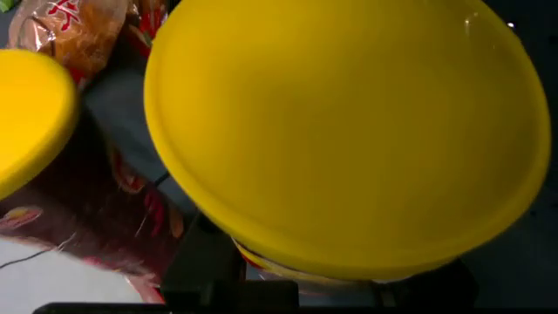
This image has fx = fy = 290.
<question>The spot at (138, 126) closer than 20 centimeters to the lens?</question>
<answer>no</answer>
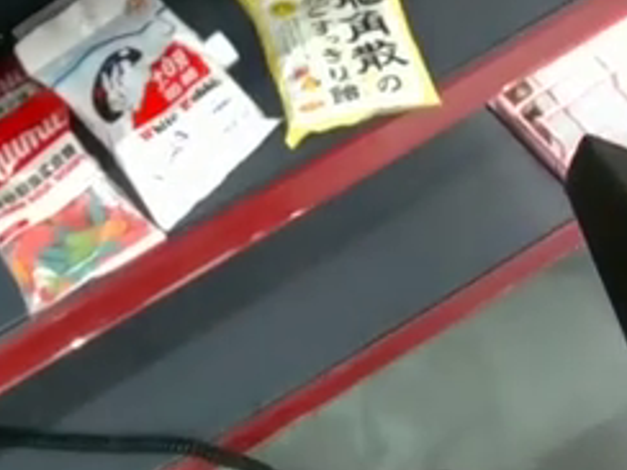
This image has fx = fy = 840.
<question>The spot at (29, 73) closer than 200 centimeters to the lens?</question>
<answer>yes</answer>
